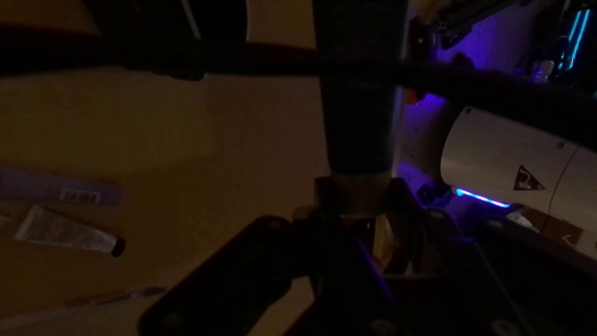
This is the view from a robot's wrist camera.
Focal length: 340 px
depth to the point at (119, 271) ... 35 cm
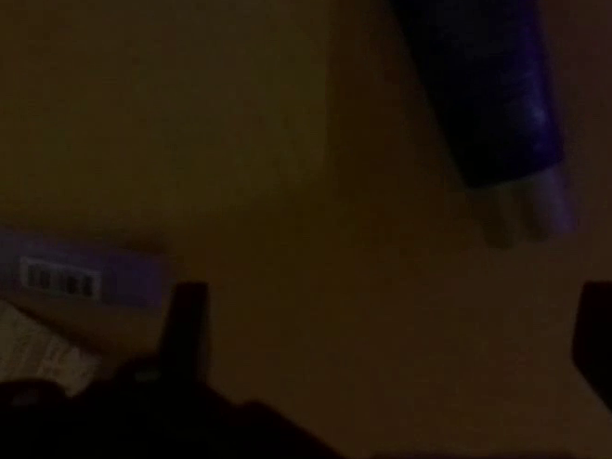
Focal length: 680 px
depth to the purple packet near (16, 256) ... 22 cm
